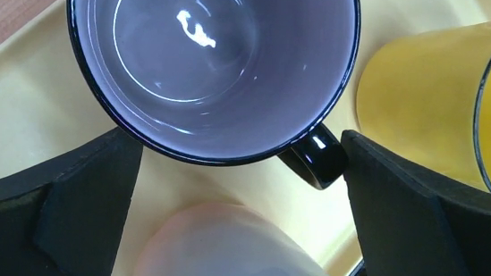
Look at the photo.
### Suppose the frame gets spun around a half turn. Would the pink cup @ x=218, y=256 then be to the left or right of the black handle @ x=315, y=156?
right

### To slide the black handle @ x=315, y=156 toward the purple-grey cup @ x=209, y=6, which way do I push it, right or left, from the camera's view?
left

